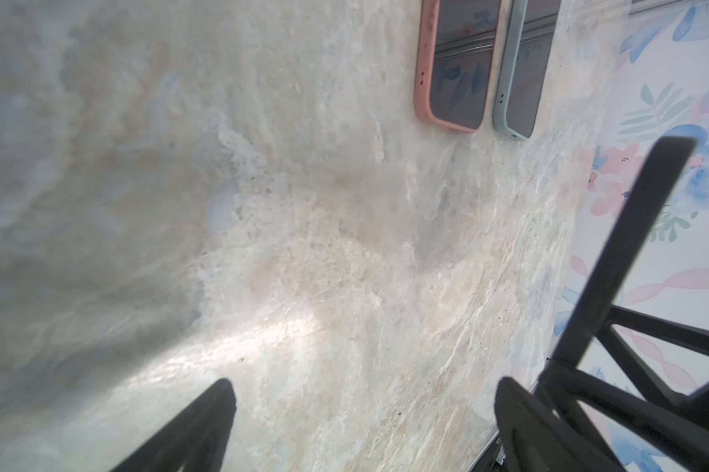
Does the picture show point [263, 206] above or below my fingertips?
above
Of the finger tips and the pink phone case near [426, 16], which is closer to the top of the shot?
the pink phone case near [426, 16]
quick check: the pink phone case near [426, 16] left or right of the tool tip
right
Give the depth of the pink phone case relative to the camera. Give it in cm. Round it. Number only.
15
